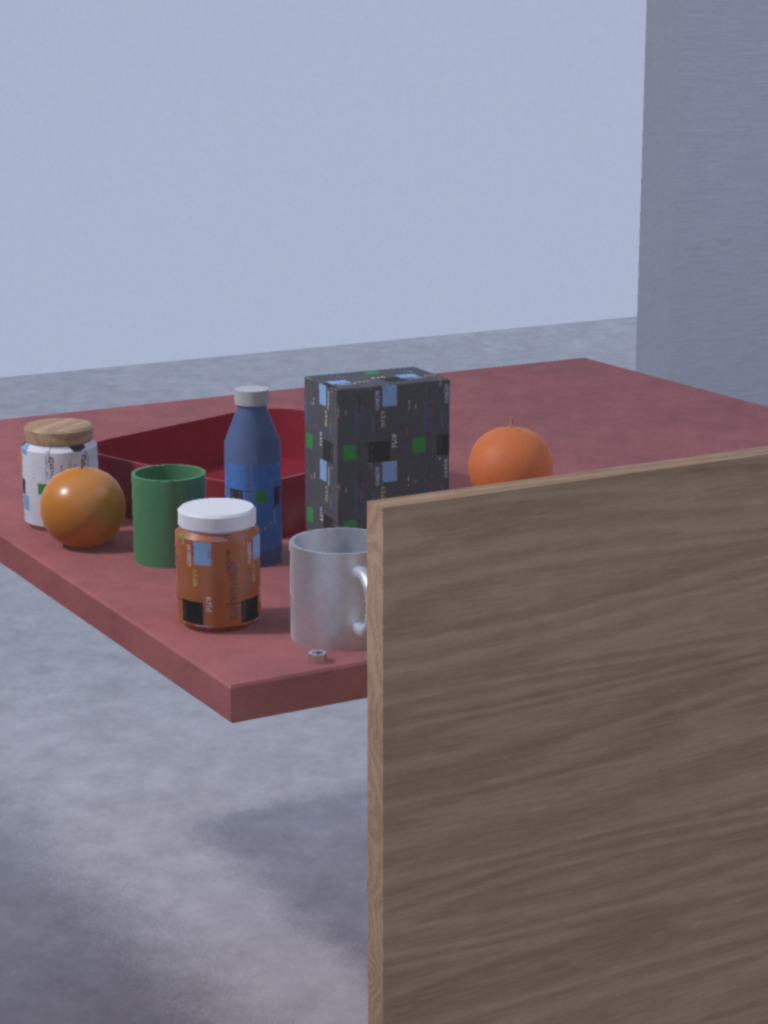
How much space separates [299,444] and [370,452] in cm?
50.6

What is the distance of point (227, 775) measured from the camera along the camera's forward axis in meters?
3.245

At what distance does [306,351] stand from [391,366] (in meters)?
0.391

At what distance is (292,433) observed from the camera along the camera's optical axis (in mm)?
2252

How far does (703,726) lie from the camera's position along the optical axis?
1.454m

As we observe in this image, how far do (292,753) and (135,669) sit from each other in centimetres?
51.3

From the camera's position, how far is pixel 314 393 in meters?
1.767

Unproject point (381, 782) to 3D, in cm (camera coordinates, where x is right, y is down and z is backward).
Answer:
(-0.2, 17.2, -133.1)

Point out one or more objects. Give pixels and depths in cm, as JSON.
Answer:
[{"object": "bottle", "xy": [256, 467], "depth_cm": 182.9}]

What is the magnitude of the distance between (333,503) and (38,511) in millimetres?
352

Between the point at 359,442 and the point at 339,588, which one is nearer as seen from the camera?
the point at 339,588

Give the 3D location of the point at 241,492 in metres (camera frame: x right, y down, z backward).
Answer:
(-0.125, -0.017, -1.836)

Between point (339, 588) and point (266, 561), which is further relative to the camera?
point (266, 561)

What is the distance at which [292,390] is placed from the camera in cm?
264.4

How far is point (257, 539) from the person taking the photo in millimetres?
1670

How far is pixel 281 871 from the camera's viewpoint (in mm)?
2897

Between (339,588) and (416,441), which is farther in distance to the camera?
(416,441)

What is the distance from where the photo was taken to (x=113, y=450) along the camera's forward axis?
6.919ft
